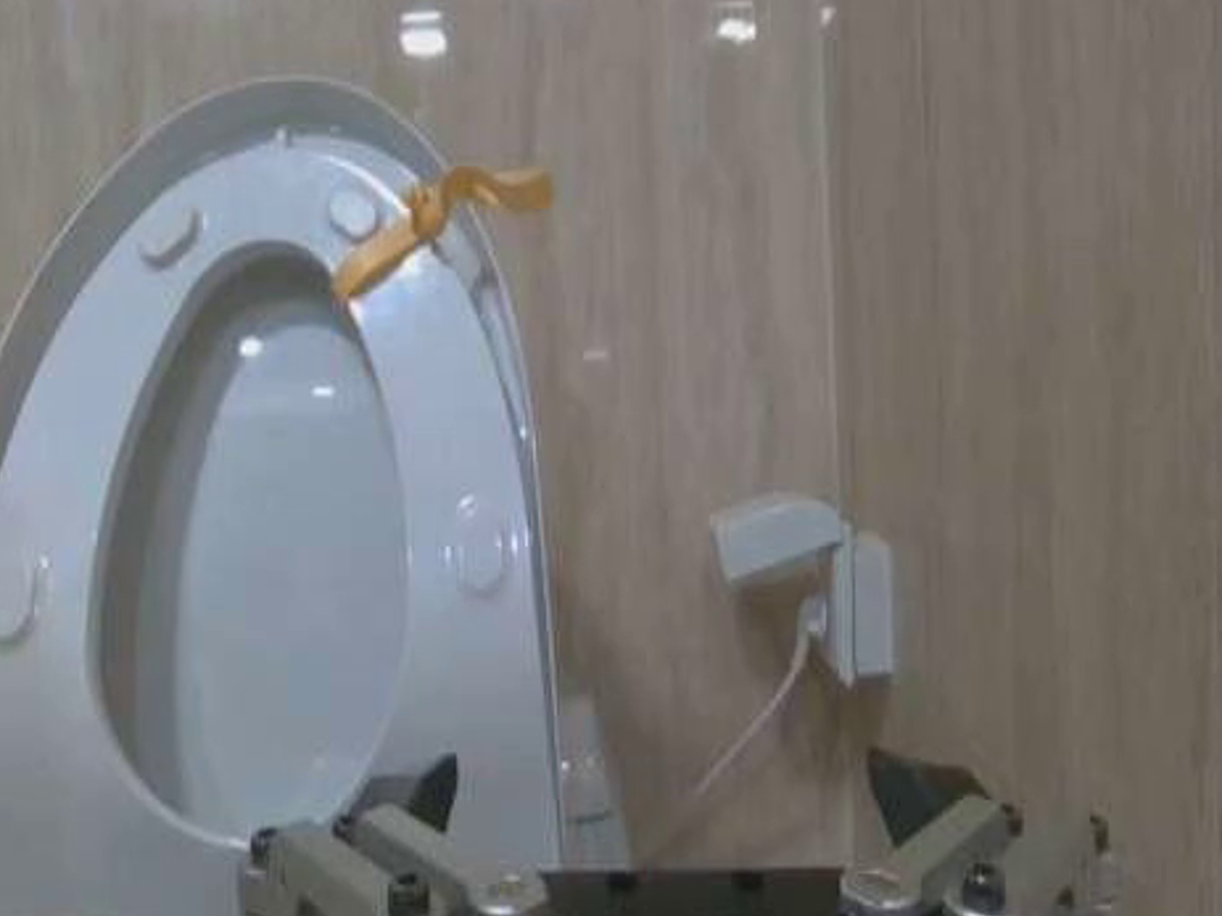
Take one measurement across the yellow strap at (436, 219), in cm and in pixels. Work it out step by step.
Physical span ≈ 14.3 cm
Opposite edges: (342, 267), (538, 169)
Span in the image = sqrt((538 - 342)^2 + (267 - 169)^2) = 219 px
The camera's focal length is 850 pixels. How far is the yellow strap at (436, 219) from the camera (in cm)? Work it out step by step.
Distance from the camera = focal length * physical span / span in the image = 850 * 14.3 / 219 = 55.5 cm
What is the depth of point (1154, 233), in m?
0.396
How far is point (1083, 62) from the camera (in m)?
0.449
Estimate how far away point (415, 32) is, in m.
0.851
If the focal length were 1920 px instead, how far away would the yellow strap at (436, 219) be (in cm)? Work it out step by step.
Distance from the camera = focal length * physical span / span in the image = 1920 * 14.3 / 219 = 125.4 cm
